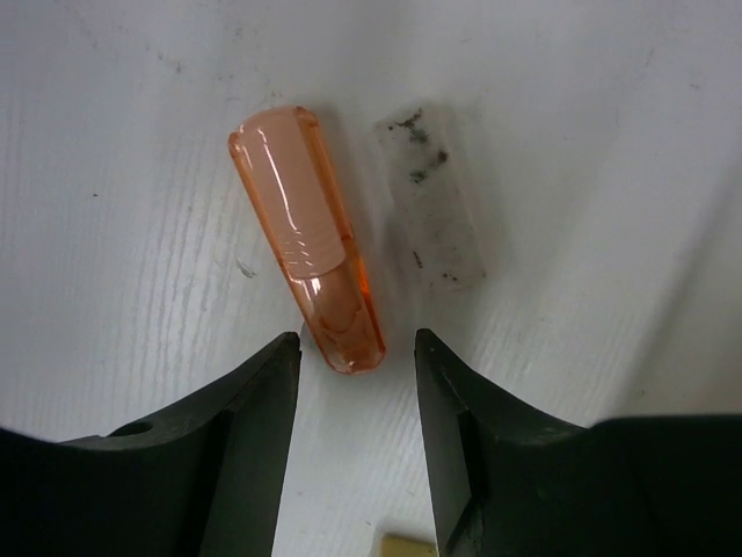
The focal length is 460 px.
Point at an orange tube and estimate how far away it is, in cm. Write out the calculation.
Pixel: (304, 238)
Edges: (265, 112), (352, 373)
Size in pixels = √((352 − 265)² + (373 − 112)²) = 275 px
True size ≈ 8.3 cm
Distance = focal length × true size ÷ size in pixels = 460 × 8.3 ÷ 275 = 13.9 cm
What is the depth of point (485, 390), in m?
0.09
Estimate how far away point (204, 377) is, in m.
0.16
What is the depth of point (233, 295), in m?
0.15
